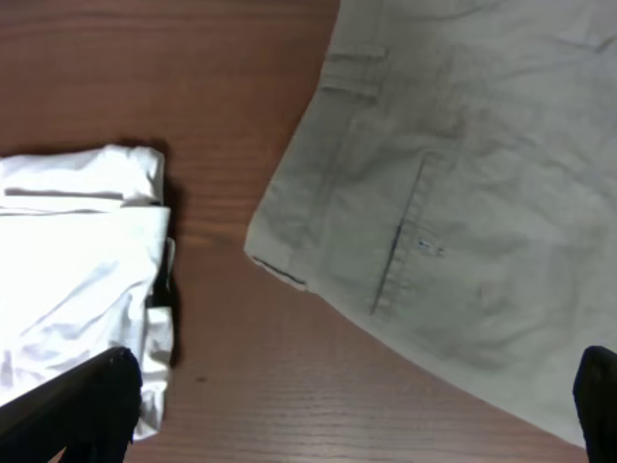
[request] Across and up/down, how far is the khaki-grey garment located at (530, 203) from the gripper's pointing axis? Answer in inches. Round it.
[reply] Shift 6 in to the right and 3 in down.
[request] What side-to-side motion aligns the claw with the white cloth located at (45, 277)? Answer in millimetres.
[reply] Looks like 218 mm to the left.
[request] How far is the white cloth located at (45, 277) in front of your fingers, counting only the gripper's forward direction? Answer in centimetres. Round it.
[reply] About 20 cm along the axis.
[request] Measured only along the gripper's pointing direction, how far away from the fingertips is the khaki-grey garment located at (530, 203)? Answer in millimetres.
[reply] Roughly 260 mm.
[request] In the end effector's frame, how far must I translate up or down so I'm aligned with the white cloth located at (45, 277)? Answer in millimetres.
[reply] For the arm to point straight at the white cloth located at (45, 277), its up/down shift in gripper coordinates is 116 mm down.
